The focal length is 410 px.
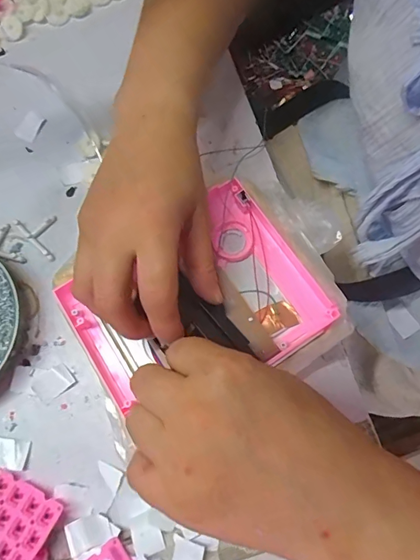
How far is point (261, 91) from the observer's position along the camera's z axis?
784 millimetres

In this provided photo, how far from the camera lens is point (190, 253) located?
25.9 cm

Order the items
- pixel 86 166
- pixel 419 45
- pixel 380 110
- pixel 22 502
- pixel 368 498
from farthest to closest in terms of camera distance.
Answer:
pixel 86 166 → pixel 22 502 → pixel 380 110 → pixel 419 45 → pixel 368 498

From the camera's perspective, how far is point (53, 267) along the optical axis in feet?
1.151

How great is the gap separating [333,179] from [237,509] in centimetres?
30.9

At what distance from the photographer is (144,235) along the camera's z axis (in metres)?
0.222

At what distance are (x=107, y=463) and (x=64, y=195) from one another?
0.743 ft

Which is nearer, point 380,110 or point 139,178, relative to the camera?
point 139,178

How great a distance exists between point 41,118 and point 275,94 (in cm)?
51.7

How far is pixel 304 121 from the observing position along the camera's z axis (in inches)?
17.56

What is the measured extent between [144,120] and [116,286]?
106 millimetres

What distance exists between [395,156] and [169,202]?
157 millimetres

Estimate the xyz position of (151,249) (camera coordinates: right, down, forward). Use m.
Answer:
(-0.031, -0.017, 0.221)

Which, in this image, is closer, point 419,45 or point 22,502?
point 419,45

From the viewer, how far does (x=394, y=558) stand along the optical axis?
0.155m

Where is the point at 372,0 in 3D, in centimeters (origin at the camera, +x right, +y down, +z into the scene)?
(10.1, -17.3, 25.1)

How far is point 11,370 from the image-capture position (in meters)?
0.326

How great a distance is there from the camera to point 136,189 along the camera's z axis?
9.09 inches

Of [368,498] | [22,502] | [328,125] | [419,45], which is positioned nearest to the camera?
[368,498]

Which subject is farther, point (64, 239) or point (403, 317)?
point (403, 317)

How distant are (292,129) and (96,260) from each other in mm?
305

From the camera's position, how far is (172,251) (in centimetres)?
22.3

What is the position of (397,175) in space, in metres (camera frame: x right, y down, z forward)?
(0.119, -0.066, 0.258)
